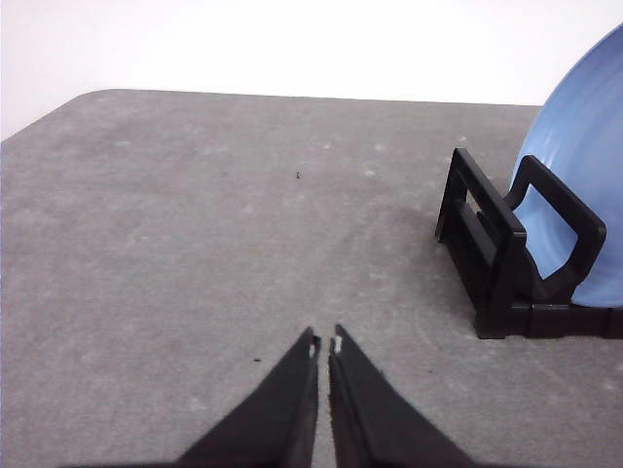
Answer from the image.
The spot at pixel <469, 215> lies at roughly 0.322m from the camera.
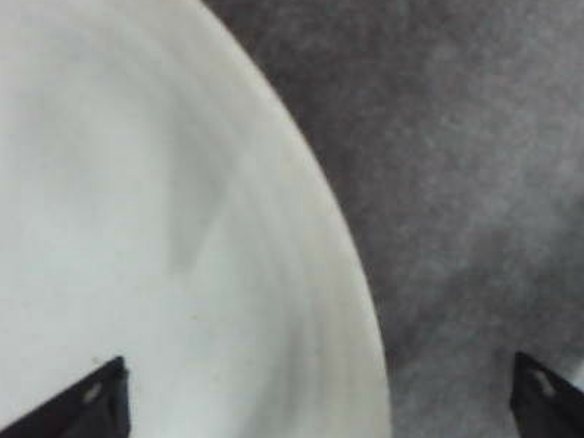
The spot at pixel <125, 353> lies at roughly 0.146m from the camera.
